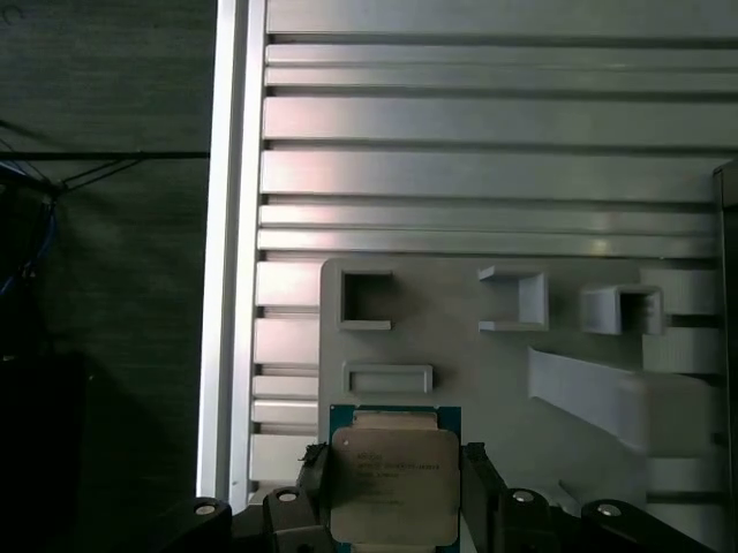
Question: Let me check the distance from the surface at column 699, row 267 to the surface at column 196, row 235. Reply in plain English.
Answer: Close to 109.5 cm.

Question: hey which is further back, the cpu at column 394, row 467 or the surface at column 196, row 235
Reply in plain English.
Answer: The surface at column 196, row 235 is more distant.

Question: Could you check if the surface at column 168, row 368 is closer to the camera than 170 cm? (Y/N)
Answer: Y

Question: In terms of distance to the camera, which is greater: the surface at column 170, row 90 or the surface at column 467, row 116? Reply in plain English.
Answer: The surface at column 170, row 90, by depth.

